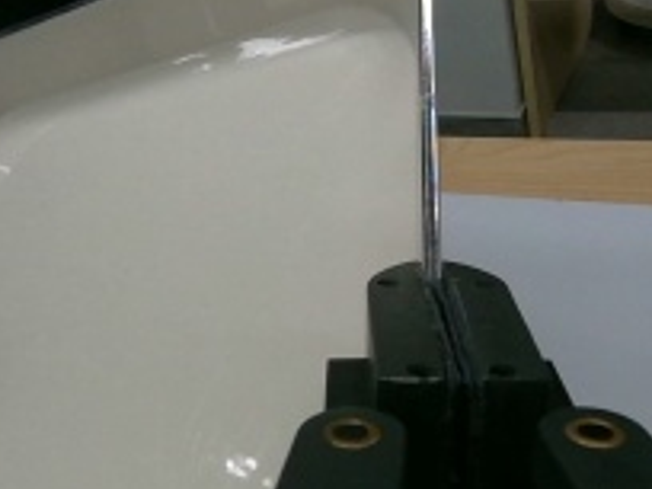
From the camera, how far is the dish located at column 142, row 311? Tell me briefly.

Around 0.171 metres.

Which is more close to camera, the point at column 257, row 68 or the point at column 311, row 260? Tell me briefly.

Closer: the point at column 311, row 260

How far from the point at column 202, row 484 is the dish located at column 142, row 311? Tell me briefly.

About 0.050 metres, straight-line.

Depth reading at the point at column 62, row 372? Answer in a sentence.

I'd say 0.174 metres.

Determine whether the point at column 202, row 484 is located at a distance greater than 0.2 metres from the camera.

No

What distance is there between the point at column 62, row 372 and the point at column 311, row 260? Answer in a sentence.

It's about 0.073 metres.

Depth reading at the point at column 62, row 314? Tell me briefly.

0.182 metres or so.

